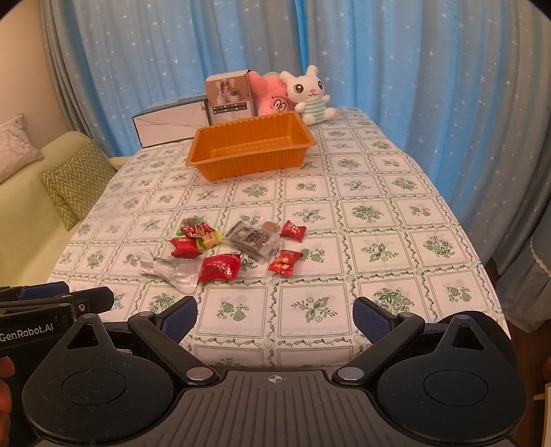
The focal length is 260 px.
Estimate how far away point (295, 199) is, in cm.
47.0
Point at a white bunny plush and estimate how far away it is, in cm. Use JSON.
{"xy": [305, 90], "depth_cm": 66.3}
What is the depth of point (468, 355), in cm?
5.3
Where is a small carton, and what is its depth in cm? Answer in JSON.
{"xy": [228, 90], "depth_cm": 69.0}
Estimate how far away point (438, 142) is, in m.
0.836
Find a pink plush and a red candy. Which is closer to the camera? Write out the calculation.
Pink plush: pixel (270, 90), depth ≈ 70.7 cm
Red candy: pixel (222, 267), depth ≈ 33.6 cm
Compare the depths: 33.6 < 70.7
Answer: red candy
